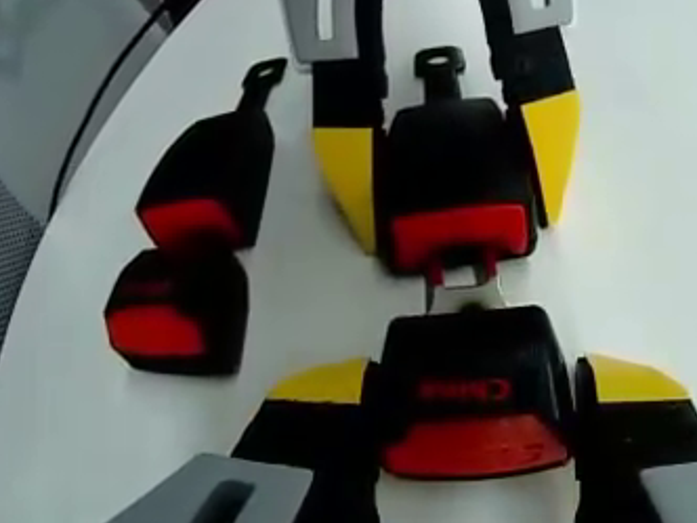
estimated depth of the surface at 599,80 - 0.193 meters
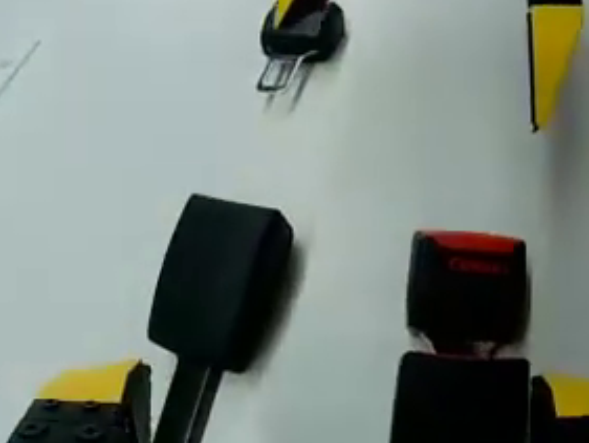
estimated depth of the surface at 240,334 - 0.186 meters
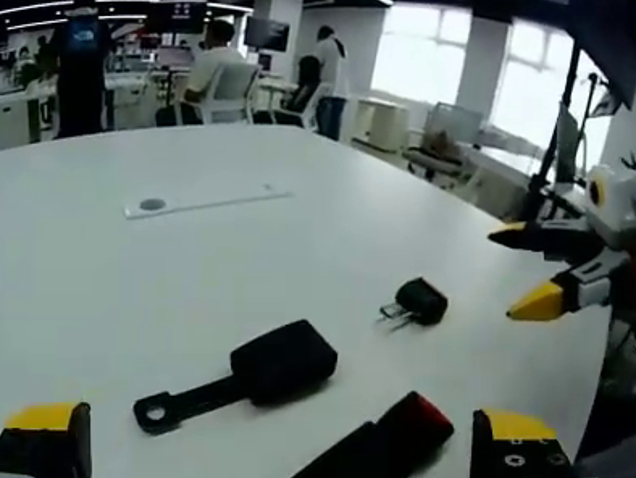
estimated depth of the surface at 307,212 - 0.554 meters
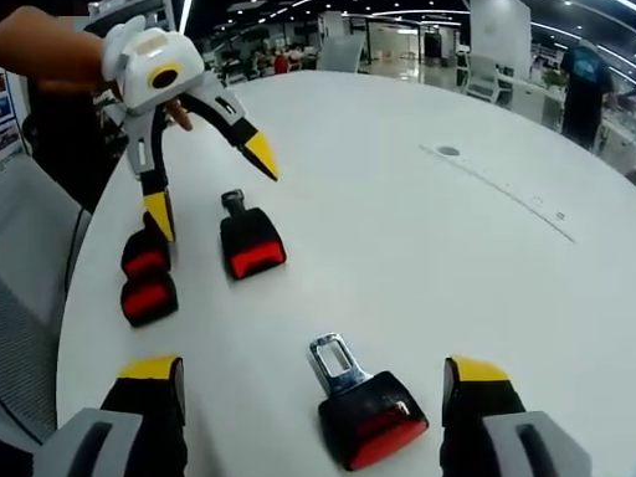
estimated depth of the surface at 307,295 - 0.206 meters
